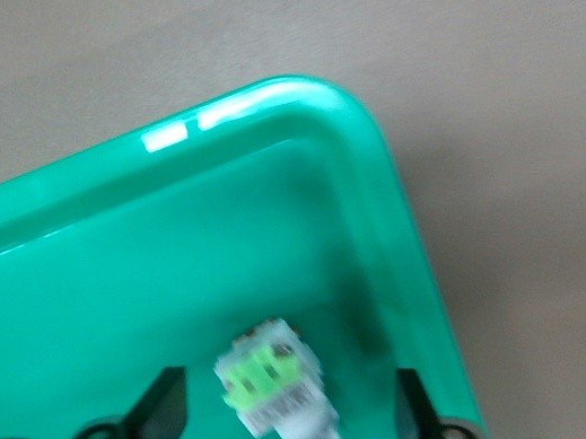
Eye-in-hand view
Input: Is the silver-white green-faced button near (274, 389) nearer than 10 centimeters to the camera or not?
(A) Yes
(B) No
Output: (B) No
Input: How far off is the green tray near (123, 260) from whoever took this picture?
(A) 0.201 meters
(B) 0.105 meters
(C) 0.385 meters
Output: (A) 0.201 meters
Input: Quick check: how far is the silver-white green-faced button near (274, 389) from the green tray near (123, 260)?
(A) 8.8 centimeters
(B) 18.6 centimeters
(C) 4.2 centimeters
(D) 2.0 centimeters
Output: (A) 8.8 centimeters
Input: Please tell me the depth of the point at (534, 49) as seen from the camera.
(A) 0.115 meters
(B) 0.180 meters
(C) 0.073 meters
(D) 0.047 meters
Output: (B) 0.180 meters
